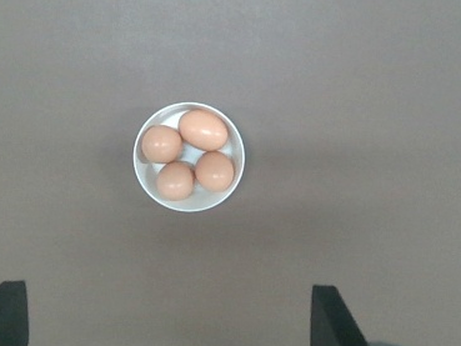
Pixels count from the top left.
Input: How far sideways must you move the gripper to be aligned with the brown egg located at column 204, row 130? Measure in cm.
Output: Best guess: 1.3 centimeters to the right.
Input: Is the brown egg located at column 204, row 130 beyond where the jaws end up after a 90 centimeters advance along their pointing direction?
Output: no
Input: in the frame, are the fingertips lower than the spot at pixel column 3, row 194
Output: Yes.
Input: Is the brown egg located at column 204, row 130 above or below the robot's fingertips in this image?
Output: In the image, the brown egg located at column 204, row 130 is above the robot's fingertips.
